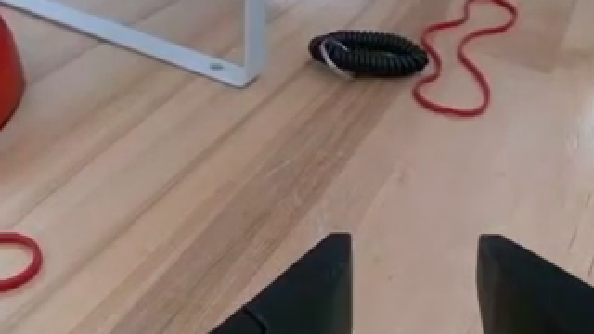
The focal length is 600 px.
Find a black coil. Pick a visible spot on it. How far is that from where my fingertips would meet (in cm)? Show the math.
Where the fingertips would meet: at (419, 266), depth ≈ 11.0 cm
Black coil: at (364, 52), depth ≈ 30.8 cm
Ahead = object depth − fingertip depth = 30.8 − 11.0 = 19.8 cm
Right of the fingertips ≈ -0.9 cm
Down from the fingertips ≈ -7.4 cm
Total distance = √(ahead² + right² + down²) = √(19.8² + (-0.9)² + (-7.4)²) = 21.2 cm
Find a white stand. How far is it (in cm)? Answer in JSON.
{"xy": [104, 28], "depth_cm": 30.7}
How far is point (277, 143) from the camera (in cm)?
25.3
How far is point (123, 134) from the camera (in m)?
0.246
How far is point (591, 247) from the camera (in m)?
0.226
